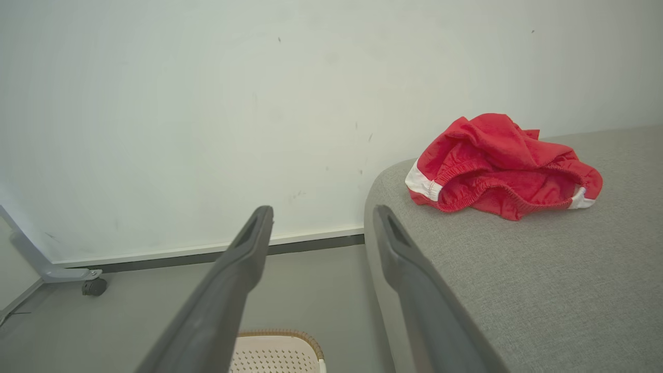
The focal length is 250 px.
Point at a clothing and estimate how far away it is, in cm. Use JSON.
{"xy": [487, 167], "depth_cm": 31.5}
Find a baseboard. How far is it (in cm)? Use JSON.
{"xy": [288, 239], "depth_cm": 80.0}
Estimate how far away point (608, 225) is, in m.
0.258
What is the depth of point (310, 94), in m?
0.597
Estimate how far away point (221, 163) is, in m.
0.680
